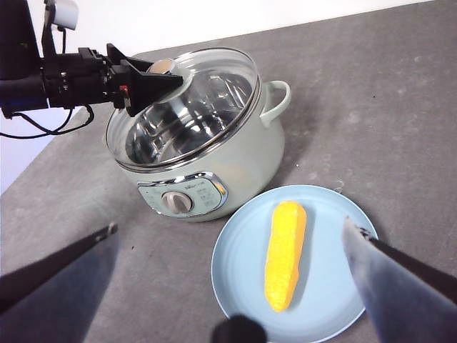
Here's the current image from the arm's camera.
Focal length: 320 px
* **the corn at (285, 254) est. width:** 3.7cm
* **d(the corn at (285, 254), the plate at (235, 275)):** 7.9cm
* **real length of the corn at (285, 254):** 12.9cm
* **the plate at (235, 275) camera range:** 40.5cm
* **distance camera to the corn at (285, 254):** 36.3cm
